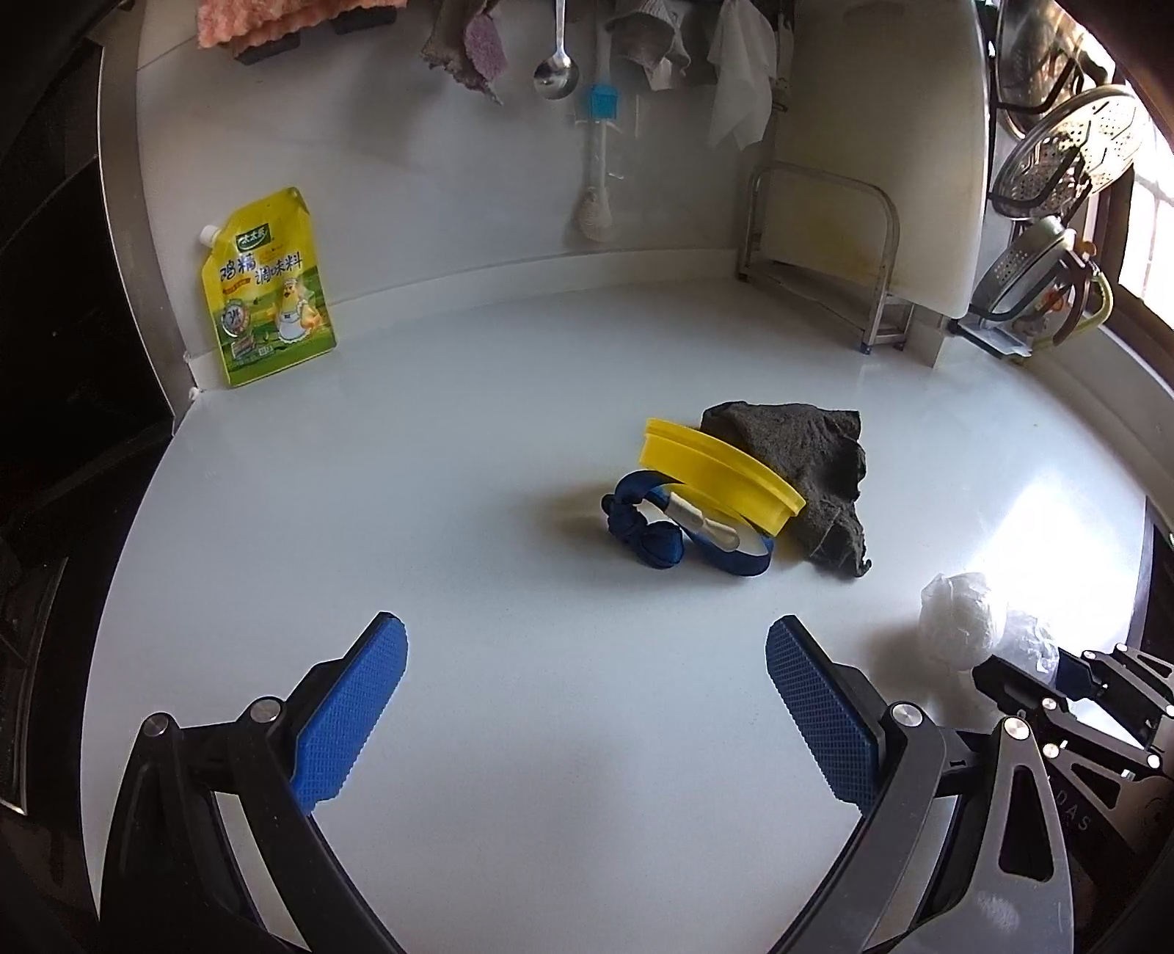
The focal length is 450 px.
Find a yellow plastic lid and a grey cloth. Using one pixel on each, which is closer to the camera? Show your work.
Yellow plastic lid: at (695, 459), depth ≈ 16.3 cm
Grey cloth: at (813, 448), depth ≈ 22.7 cm
Depths: 16.3 < 22.7
Answer: yellow plastic lid
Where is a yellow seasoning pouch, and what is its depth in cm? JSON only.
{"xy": [263, 286], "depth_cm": 31.4}
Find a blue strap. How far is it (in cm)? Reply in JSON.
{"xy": [658, 544], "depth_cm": 19.3}
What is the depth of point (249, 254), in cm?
29.3
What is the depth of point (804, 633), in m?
0.096
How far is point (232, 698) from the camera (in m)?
0.137
